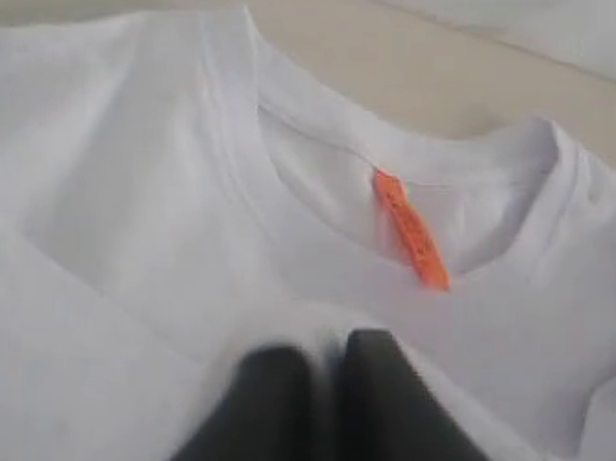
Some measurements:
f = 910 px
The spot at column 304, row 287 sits 0.293 meters from the camera.
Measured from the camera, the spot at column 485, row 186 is 0.367 meters away.
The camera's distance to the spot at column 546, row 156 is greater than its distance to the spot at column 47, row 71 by 0.124 meters.
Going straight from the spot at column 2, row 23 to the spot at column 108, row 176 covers 0.055 meters.
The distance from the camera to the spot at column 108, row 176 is 0.266 meters.
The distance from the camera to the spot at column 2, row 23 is 0.269 meters.
